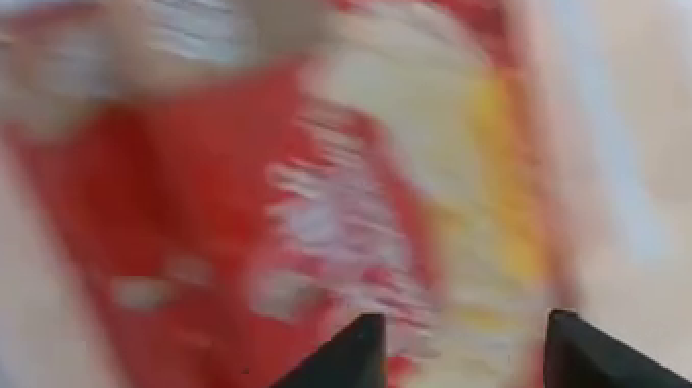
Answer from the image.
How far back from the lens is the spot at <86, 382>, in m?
~0.255 m
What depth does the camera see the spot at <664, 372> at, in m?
~0.074 m
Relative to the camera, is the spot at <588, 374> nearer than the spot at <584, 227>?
Yes
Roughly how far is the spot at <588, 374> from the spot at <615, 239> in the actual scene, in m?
~0.237 m
